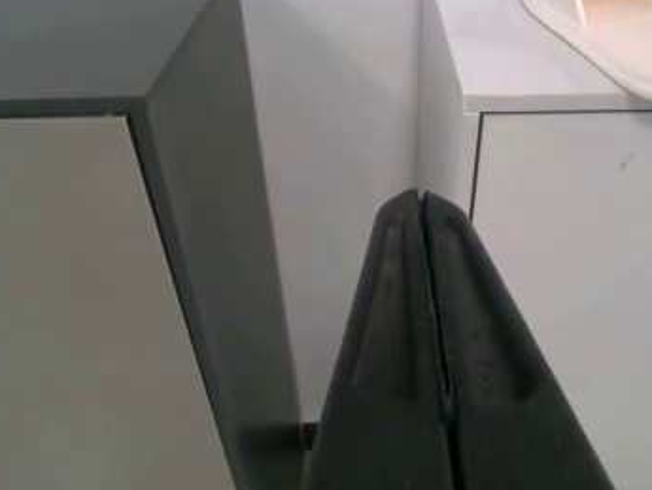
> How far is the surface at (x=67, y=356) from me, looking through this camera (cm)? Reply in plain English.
The camera is separated from the surface at (x=67, y=356) by 37.4 cm.
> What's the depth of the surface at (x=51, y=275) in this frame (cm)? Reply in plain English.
The surface at (x=51, y=275) is at a depth of 33.0 cm.
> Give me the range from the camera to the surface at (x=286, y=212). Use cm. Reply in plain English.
The estimated depth of the surface at (x=286, y=212) from the camera is 55.5 cm.
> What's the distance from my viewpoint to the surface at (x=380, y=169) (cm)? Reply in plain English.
The distance from the camera to the surface at (x=380, y=169) is 52.0 cm.
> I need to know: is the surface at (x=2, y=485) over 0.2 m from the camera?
yes
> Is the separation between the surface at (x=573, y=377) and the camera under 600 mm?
yes
